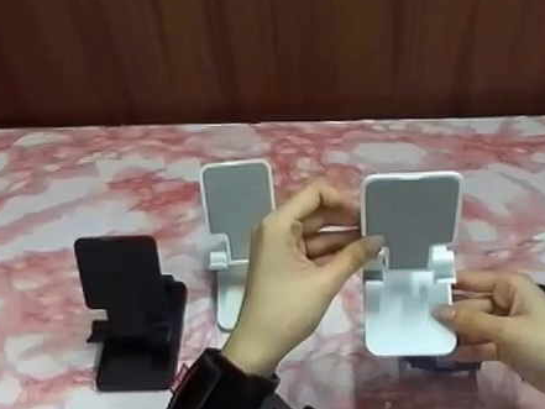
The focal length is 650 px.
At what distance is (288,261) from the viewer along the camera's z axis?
0.42 meters

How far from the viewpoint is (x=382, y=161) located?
2.487 feet

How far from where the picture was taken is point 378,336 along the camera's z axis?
1.547 feet

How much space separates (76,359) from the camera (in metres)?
0.60

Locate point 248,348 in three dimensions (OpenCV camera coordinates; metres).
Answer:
(-0.014, 0.090, 0.407)

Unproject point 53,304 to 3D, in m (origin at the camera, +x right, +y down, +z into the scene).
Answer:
(-0.215, 0.099, 0.652)

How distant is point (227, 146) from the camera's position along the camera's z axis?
792 millimetres

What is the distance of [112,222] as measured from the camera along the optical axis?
0.72 meters

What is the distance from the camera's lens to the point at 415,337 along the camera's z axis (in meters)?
0.47

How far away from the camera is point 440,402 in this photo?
54.3 centimetres

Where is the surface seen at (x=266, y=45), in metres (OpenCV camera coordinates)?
(-0.006, -0.186, 0.771)

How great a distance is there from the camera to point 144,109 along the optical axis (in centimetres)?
84.6
